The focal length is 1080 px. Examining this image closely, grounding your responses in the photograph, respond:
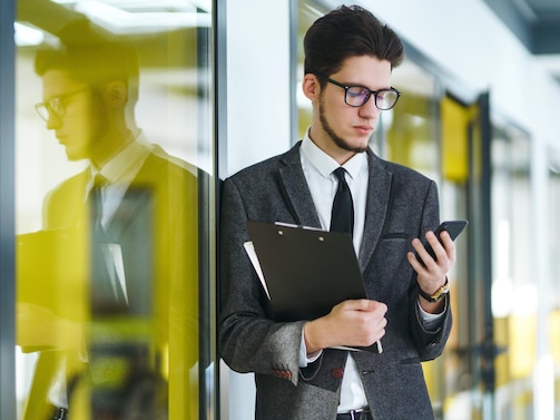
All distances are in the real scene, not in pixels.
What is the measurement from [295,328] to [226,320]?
226 mm

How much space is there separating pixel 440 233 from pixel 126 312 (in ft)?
2.32

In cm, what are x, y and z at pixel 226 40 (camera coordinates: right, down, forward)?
(-14, -44, 282)

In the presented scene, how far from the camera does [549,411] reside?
9.30 metres

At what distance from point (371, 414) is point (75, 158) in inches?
33.5

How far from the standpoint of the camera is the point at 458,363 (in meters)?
5.68

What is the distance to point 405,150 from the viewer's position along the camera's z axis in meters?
4.80

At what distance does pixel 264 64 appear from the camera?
9.99 feet

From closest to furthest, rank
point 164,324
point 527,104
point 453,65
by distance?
point 164,324
point 453,65
point 527,104

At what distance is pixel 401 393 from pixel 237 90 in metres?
0.95

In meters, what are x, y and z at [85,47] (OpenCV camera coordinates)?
(-0.40, -0.34, 2.23)

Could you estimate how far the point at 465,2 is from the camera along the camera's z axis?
19.2 ft

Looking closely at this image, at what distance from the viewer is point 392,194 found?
2.51 meters

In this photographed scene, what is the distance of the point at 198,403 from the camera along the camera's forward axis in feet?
9.05

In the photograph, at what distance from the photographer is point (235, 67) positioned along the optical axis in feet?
9.45

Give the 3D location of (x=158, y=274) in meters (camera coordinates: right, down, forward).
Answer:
(-0.29, 0.15, 2.57)

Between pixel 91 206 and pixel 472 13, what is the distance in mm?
4186

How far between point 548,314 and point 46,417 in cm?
777

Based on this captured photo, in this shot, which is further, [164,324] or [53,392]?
[164,324]

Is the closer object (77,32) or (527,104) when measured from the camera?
(77,32)

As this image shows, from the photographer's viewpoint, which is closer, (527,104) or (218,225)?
(218,225)

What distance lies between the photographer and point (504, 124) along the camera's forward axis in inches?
285

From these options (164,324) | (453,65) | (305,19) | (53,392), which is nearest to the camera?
(53,392)
